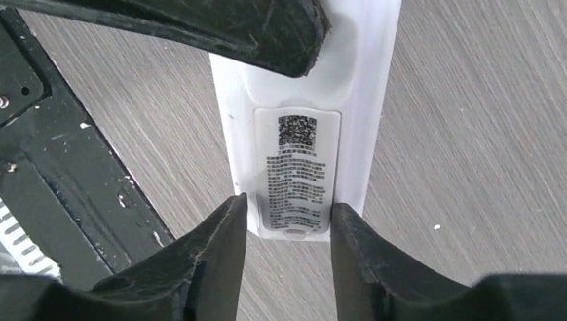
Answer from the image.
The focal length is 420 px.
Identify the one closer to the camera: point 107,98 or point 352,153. Point 352,153.
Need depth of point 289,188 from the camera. 5.4 inches.
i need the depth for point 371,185 13.3 inches.
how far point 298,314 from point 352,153 10.7 inches.
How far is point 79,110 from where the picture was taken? 13.2 inches.
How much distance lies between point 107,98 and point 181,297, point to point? 11.9 inches.
